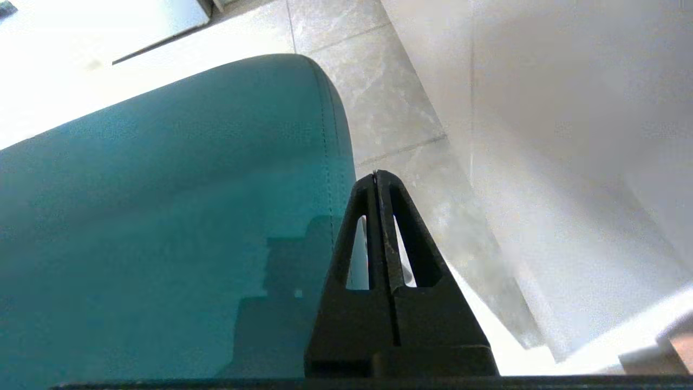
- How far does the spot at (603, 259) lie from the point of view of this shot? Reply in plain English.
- 368 mm, roughly.
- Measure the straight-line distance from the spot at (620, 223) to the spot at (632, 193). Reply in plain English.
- My estimate is 39 mm.
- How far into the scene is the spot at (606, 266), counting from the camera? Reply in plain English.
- Roughly 365 mm.
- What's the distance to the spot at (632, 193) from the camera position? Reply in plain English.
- Estimated at 301 mm.
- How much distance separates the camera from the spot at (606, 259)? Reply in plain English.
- 364 mm from the camera.
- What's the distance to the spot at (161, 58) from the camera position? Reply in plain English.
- About 1477 mm.
